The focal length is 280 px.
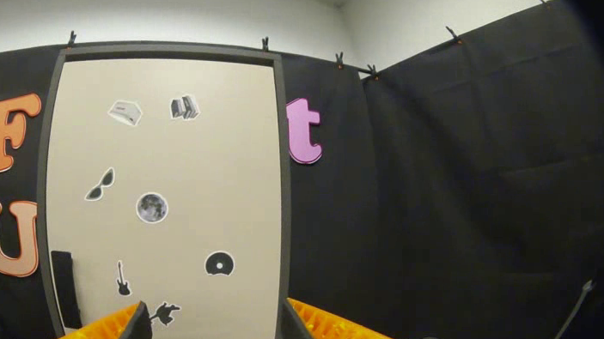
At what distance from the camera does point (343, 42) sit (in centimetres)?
234.3

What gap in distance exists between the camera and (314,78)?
4.041 ft

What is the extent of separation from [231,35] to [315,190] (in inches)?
55.06

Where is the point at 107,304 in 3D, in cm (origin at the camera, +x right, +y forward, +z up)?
(-26.9, 28.2, -23.4)

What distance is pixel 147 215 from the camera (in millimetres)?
336

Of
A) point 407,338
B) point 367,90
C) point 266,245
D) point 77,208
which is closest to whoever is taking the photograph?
point 77,208

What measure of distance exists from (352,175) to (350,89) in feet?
1.63

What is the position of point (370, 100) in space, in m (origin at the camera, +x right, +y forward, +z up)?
(0.395, 1.430, 0.413)

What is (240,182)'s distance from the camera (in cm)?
41.1

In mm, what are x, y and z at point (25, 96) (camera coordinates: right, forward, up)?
(-1006, 600, 353)

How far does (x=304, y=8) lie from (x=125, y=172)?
8.461ft

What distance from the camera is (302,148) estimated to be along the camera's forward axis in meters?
1.11

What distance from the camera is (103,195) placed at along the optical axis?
308 mm

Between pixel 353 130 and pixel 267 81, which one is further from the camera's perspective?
pixel 353 130

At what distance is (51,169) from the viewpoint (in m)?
0.27

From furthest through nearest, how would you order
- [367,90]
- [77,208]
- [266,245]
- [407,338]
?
[367,90]
[407,338]
[266,245]
[77,208]

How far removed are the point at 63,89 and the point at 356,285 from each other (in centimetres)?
131.6

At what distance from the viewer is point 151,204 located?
34.2 cm

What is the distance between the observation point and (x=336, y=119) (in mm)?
1242

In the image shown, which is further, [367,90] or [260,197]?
[367,90]

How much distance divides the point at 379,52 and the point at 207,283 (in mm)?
2473

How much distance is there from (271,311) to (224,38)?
186.4 centimetres
